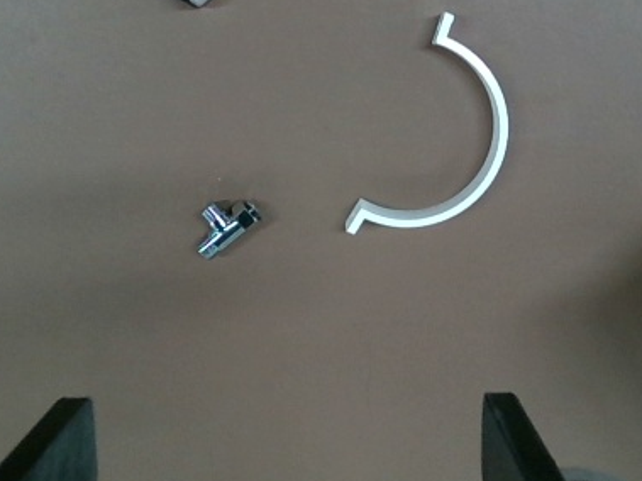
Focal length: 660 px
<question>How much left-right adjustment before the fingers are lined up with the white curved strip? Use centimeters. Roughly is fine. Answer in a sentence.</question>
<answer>It's 4 cm right.</answer>
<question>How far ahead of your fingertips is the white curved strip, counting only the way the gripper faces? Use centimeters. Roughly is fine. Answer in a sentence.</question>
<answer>It's 38 cm.</answer>
